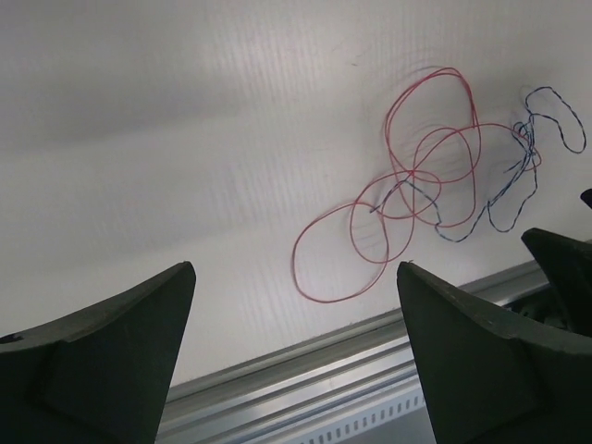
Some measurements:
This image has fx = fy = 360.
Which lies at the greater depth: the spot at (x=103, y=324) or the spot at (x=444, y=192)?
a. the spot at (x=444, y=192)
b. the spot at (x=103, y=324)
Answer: a
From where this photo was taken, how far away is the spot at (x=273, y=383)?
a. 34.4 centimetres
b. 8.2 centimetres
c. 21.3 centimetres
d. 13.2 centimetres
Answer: a
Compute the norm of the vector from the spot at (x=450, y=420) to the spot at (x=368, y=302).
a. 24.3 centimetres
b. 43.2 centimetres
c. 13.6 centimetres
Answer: a
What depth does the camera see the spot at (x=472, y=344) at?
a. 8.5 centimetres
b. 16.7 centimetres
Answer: a
